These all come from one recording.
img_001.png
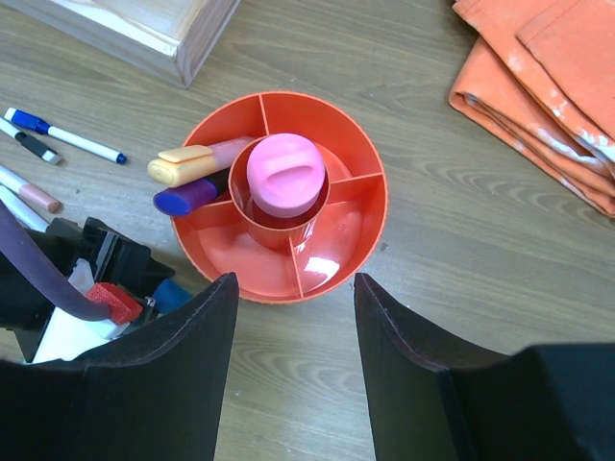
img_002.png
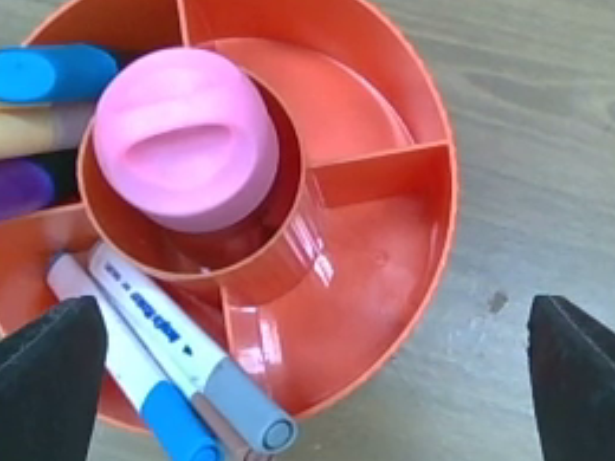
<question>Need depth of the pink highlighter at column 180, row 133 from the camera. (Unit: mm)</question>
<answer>213 millimeters</answer>
